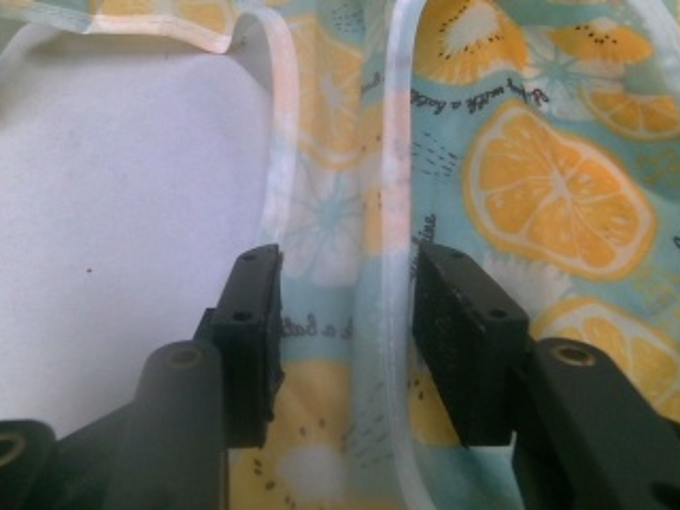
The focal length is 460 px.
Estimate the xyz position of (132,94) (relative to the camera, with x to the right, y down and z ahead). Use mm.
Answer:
(-67, -52, 145)

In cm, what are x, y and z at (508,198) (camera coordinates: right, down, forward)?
(4.4, -1.5, 12.4)

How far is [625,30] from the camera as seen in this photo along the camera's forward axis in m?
0.150

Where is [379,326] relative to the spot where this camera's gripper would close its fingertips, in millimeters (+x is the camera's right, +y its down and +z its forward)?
(6, 6, -30)

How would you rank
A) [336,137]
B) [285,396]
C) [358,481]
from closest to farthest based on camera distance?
[358,481], [285,396], [336,137]

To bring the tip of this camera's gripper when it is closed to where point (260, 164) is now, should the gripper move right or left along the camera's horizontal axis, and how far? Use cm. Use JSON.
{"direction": "left", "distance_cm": 2.4}

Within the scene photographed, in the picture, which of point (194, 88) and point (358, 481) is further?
point (194, 88)

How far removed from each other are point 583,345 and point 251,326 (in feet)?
0.164

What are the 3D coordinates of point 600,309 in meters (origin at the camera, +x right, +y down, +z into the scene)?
(0.059, 0.012, 0.110)

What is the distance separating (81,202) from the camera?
12.7cm

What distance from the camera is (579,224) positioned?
0.394 feet

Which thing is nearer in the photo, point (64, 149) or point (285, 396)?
point (285, 396)

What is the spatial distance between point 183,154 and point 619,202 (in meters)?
0.119

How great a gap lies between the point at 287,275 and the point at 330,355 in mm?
23

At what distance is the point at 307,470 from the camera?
0.089m

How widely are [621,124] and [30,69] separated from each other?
189mm

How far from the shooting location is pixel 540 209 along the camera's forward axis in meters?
0.122

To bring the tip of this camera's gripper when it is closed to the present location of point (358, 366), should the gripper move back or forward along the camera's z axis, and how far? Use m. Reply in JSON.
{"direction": "back", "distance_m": 0.024}

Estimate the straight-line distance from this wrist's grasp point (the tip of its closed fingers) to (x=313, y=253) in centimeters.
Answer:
1.1

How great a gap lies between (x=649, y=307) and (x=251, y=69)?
12.8cm

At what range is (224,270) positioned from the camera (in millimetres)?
117

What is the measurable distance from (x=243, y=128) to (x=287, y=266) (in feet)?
0.161

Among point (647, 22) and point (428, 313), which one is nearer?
point (428, 313)

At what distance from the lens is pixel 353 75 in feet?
0.472

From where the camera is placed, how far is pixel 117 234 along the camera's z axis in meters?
0.122

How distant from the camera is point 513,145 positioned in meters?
0.131

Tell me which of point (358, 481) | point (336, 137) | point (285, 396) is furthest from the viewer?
point (336, 137)
